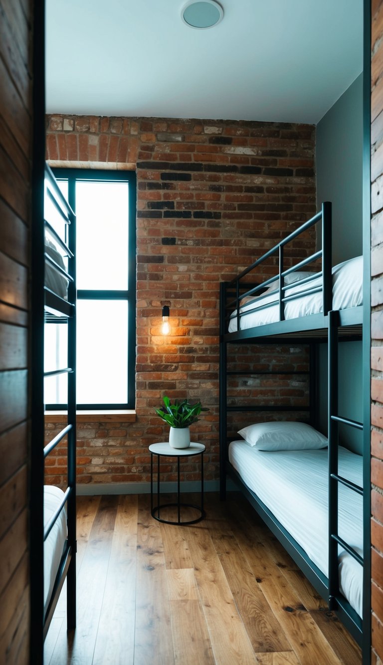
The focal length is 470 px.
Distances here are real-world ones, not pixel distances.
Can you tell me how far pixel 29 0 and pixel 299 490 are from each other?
203 centimetres

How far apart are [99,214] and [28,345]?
2908mm

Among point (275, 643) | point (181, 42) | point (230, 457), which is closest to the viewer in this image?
point (275, 643)

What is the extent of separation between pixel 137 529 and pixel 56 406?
1277mm

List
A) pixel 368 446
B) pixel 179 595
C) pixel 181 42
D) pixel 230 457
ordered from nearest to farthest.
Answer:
pixel 368 446 → pixel 179 595 → pixel 181 42 → pixel 230 457

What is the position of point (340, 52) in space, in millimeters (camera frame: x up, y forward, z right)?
(1725, 2918, 919)

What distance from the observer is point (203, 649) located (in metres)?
1.80

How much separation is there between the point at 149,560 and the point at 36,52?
2376mm

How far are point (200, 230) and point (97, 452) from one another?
1934mm

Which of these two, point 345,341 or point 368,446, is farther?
point 345,341

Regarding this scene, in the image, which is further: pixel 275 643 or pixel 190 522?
pixel 190 522

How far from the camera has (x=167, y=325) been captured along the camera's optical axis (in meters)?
3.69

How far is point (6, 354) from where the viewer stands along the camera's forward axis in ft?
3.42

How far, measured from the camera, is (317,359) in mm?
3857

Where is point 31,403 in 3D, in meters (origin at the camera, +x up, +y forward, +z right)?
(-0.19, 1.26, -0.42)

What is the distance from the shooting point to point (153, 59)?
2.97 metres

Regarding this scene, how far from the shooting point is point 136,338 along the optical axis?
3.77 metres

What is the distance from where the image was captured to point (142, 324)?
375 cm

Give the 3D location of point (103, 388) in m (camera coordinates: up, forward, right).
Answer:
(-0.46, 3.88, -0.72)

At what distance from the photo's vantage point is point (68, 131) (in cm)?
370

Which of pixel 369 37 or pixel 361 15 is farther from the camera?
pixel 361 15

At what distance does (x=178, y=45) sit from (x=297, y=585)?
305 centimetres

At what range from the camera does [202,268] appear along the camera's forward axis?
150 inches
